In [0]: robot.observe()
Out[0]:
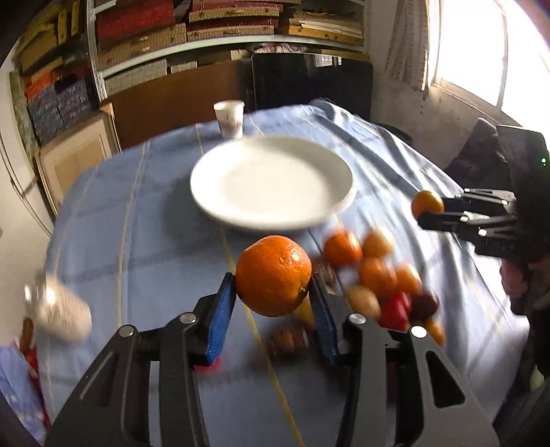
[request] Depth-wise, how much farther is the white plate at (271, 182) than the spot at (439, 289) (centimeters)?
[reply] 13.9 cm
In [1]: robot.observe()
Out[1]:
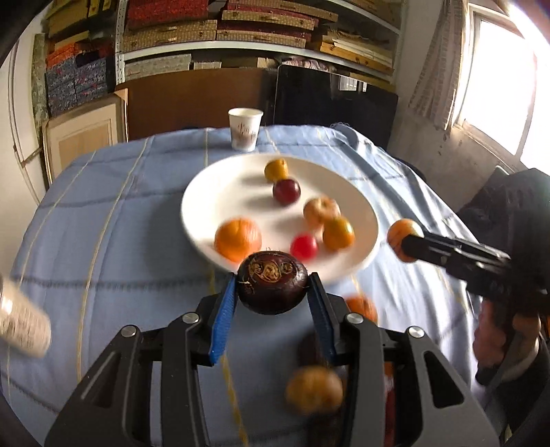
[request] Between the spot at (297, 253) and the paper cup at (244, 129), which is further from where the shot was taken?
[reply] The paper cup at (244, 129)
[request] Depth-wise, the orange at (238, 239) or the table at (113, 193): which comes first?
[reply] The orange
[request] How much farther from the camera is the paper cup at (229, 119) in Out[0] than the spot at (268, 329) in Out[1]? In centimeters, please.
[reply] 25.7 cm
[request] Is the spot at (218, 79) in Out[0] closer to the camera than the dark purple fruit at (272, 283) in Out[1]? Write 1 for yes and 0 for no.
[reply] 0
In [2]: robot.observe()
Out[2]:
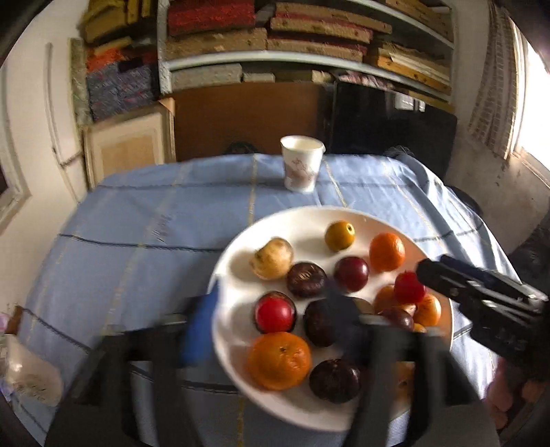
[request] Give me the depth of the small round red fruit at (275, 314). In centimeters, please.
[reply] 15.8 cm
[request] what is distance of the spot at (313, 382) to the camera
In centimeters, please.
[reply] 12.4 cm
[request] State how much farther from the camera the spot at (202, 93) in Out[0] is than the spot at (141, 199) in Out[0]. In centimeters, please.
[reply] 69.0 cm
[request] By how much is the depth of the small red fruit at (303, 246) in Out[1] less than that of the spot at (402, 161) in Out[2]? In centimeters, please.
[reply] 29.9 cm
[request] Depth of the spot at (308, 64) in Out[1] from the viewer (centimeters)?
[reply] 103.2 cm
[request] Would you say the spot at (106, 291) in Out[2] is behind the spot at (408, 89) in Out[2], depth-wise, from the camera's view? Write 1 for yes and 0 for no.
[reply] 0
